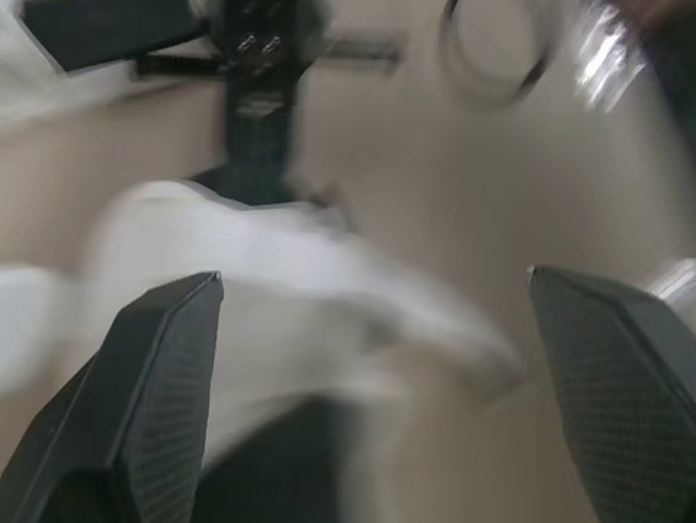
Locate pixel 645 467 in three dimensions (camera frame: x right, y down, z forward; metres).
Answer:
(0.035, 0.024, 0.068)

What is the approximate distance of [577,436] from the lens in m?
0.087

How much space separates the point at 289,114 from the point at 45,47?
14.1 centimetres

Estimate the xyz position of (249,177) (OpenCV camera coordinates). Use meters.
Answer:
(-0.043, -0.037, 0.252)

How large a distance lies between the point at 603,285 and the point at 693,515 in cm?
3.3

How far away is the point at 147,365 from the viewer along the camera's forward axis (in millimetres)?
66

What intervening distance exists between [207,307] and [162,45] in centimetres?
24.4

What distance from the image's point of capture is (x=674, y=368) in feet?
0.214

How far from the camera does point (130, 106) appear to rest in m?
0.317

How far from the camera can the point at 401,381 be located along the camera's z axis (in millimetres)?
228

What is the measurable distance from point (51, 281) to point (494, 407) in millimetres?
191

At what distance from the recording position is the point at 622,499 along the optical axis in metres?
0.073

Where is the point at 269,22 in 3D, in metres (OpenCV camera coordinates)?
(-0.032, -0.097, 0.231)

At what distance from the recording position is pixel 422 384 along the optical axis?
22.9cm

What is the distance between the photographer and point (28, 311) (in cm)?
22.9

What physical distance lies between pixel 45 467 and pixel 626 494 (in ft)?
0.223

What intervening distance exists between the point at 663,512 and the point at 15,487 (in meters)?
0.071

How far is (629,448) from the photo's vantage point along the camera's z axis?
71 mm
